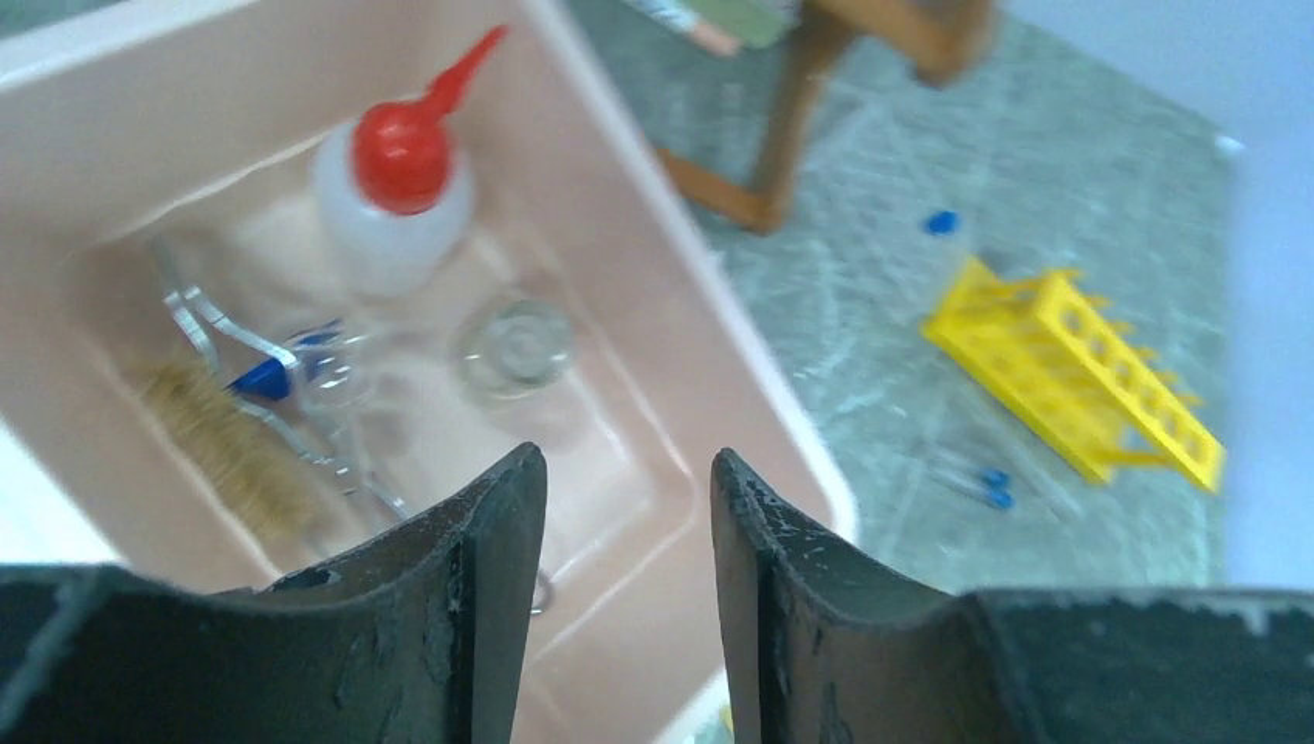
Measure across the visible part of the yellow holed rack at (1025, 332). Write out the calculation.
Actual size ≈ 24.8 cm
Edge pixels: (963, 271), (1214, 492)
Size in the image = √((1214 - 963)² + (492 - 271)²) = 334 px
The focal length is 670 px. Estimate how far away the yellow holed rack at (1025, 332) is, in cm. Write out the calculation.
Distance from the camera = focal length · actual size / size in the image = 670 · 24.8 / 334 = 49.7 cm
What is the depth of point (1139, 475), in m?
0.608
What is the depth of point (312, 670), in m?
0.050
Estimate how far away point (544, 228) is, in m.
0.324
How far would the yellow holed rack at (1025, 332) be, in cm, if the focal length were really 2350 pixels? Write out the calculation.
Distance from the camera = focal length · actual size / size in the image = 2350 · 24.8 / 334 = 174.5 cm
